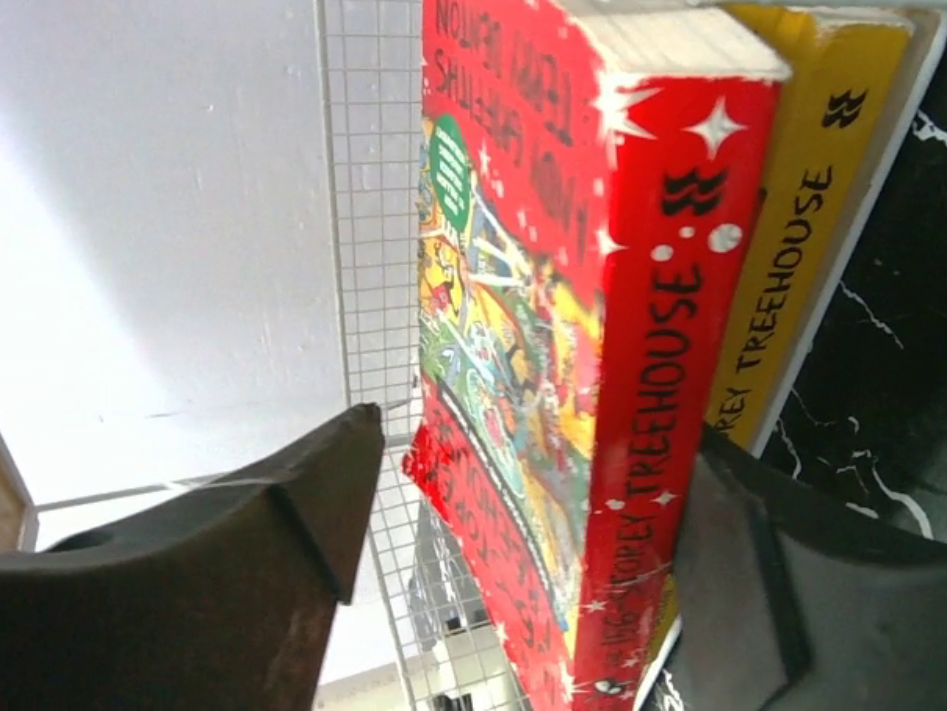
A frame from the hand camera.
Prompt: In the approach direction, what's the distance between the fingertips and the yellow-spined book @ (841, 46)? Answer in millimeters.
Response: 20 mm

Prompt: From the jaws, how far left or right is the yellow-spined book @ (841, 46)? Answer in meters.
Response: right 0.054 m

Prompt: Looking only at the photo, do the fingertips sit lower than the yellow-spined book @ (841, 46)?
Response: yes

